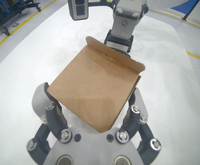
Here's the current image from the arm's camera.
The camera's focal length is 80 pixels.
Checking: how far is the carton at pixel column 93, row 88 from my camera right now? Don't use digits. Nine centimetres
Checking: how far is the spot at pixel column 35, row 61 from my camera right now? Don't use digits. Nineteen centimetres
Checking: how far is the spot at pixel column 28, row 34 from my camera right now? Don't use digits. One hundred sixteen centimetres
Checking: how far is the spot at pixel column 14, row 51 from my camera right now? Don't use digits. Nineteen centimetres
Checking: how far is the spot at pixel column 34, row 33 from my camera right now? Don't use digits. Twenty-four centimetres
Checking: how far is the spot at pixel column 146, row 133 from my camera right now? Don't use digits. Seven centimetres
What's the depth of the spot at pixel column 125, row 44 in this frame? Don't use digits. Fifteen centimetres
